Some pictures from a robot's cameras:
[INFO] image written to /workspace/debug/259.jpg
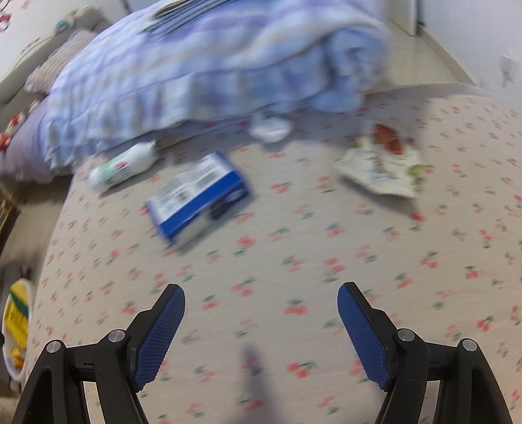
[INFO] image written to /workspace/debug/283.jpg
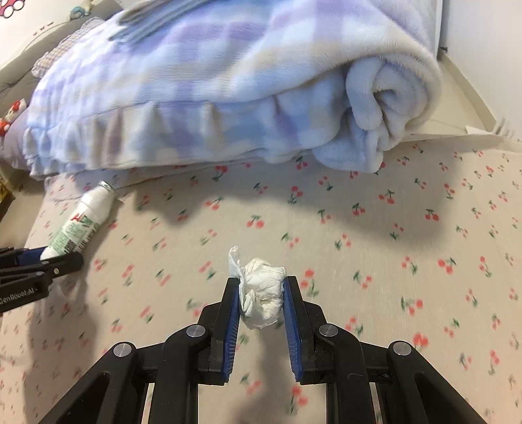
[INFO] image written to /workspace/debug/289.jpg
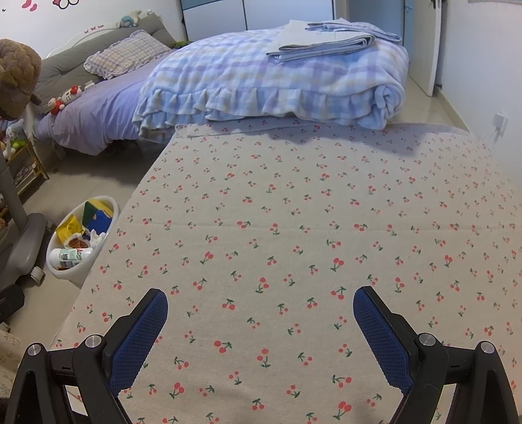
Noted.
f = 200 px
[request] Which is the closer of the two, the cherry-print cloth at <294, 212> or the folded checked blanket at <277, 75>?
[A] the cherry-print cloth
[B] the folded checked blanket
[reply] A
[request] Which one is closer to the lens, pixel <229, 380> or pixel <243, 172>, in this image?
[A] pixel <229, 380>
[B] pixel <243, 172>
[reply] A
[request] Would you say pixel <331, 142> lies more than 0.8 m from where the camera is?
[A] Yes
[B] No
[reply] B
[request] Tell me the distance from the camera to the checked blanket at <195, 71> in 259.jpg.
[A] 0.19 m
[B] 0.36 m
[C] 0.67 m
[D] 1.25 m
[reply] A
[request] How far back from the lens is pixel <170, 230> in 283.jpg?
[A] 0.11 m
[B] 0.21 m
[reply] B
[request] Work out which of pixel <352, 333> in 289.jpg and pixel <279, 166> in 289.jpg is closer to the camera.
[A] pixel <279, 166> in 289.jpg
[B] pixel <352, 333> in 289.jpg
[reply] B
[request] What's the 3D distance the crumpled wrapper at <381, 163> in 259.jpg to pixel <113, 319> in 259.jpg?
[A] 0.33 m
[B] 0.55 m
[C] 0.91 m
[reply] A
